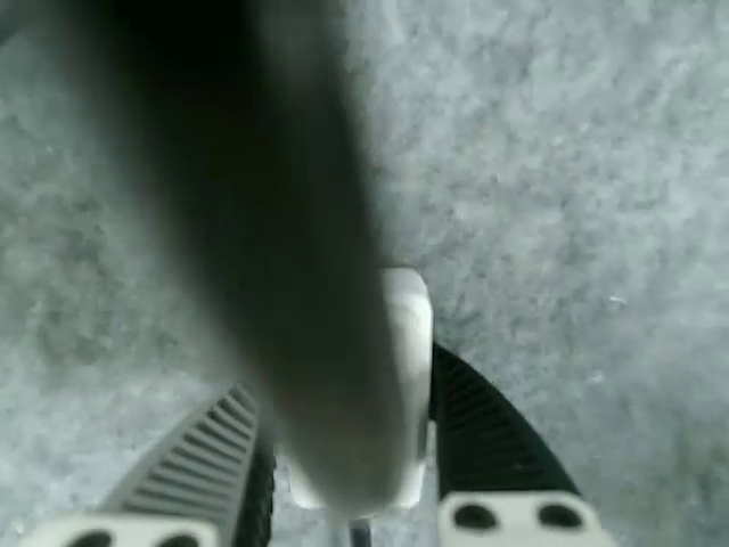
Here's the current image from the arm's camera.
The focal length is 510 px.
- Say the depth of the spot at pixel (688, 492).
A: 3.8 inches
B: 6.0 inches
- B
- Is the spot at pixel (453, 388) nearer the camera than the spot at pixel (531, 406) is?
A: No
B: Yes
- B
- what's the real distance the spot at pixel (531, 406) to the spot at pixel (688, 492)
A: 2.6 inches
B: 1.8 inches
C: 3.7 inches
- A
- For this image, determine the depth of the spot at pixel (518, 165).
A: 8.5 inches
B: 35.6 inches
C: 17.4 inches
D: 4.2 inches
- D
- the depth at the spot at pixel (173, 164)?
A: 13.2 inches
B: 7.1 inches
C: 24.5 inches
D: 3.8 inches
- D
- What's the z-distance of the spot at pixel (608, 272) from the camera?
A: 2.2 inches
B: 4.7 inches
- B
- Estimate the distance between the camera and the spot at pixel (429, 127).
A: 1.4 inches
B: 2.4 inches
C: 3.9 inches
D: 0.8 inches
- C
